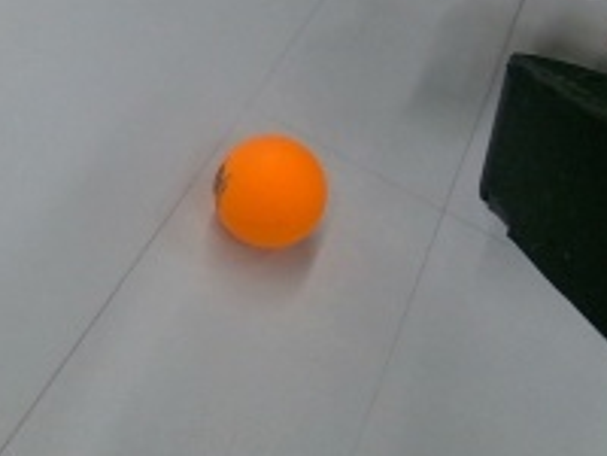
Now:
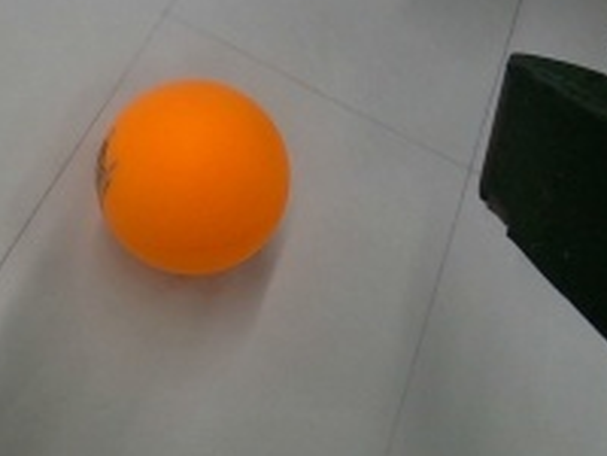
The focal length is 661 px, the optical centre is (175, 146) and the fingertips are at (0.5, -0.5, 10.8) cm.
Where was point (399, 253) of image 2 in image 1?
[395, 257]
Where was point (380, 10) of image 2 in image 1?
[386, 110]
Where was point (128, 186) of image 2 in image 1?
[238, 187]
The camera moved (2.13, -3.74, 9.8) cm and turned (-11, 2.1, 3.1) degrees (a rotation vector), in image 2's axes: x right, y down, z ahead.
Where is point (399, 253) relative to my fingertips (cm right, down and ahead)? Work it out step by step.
Match in image 1: (395, 257)
Lens distortion: small
With the camera's turn undone = (395, 257) rotated by (11, -2.1, -3.1) degrees = (368, 117)
Disparity in y = 117 - 253 = -136 px
Pixels from centre = 117 - 146 = -29 px
Depth = (focal length * move down - pixels from centre * move ahead) / disparity = (661 * (-3.74) - (-29) * 9.8) / (-136) = (-2472.14 - (-284.2)) / (-136) = -2187.94 / (-136) = 16.1 cm
Right of the camera = (x - centre x) * depth / focal length = (399 - 175) * 16.1 / 661 = 5.5 cm
Down from the camera = (y - centre y) * depth / focal length = (253 - 146) * 16.1 / 661 = 2.6 cm
Offset = (right, down, depth) - fingertips = (5.5, 2.6, 16.1) - (0.5, -0.5, 10.8) = (5.0, 3.1, 5.3) cm
Is that point where the fingertips would close? no
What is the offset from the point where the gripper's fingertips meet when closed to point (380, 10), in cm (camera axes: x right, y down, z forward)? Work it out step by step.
Match in image 1: (386, 110)
Lens distortion: small
With the camera's turn undone = (386, 110) rotated by (11, -2.1, -3.1) degrees = (360, -30)
Disparity in y = -30 - 10 = -40 px
Pixels from centre = -30 - 146 = -176 px
Depth = (focal length * move down - pixels from centre * move ahead) / disparity = (661 * (-3.74) - (-176) * 9.8) / (-40) = (-2472.14 - (-1724.8)) / (-40) = -747.34 / (-40) = 18.7 cm
Right of the camera = (x - centre x) * depth / focal length = (380 - 175) * 18.7 / 661 = 5.8 cm
Down from the camera = (y - centre y) * depth / focal length = (10 - 146) * 18.7 / 661 = -3.8 cm
Offset = (right, down, depth) - fingertips = (5.8, -3.8, 18.7) - (0.5, -0.5, 10.8) = (5.3, -3.3, 7.9) cm
Is that point where the fingertips would close? no
